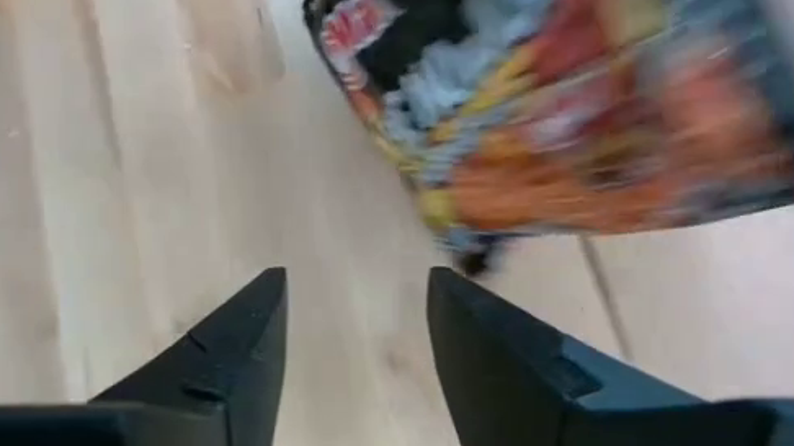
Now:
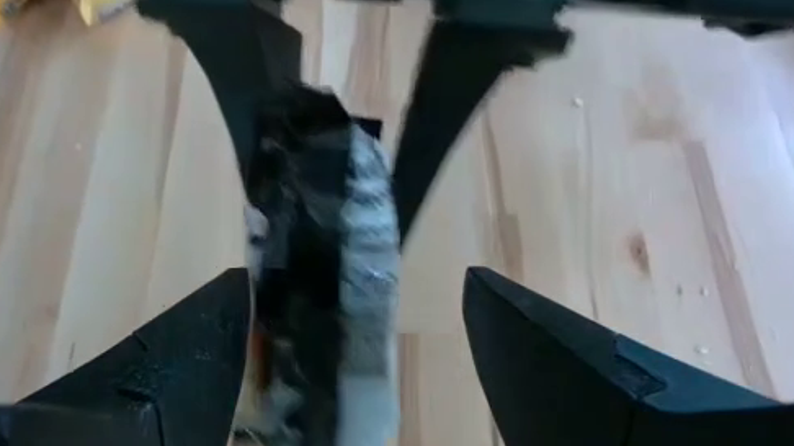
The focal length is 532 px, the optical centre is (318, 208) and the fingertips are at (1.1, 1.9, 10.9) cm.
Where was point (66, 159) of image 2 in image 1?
[5, 150]
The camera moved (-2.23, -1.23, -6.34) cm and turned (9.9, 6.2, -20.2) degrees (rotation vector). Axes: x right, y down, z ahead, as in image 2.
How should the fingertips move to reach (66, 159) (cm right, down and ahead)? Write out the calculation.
Match in image 1: (5, 150)
Lens distortion: small
Without the rotation = (5, 150) rotated by (-9.9, -6.2, 20.2) degrees = (-43, 120)
Disparity in x = -43 - 66 = -109 px
Pixels from centre = -43 - 318 = -361 px
Depth = (focal length · move right - pixels from centre · move ahead) / disparity = (532 · (-2.23) - (-361) · (-6.34)) / (-109) = (-1186.36 - 2288.74) / (-109) = -3475.1 / (-109) = 31.9 cm
Right of the camera = (x - centre x) · depth / focal length = (66 - 318) · 31.9 / 532 = -15.1 cm
Down from the camera = (y - centre y) · depth / focal length = (159 - 208) · 31.9 / 532 = -2.9 cm
From the fingertips = (right, down, depth) - fingertips = (-15.1, -2.9, 31.9) - (1.1, 1.9, 10.9) = (-16.2, -4.8, 21.0) cm
Between the fingers? no
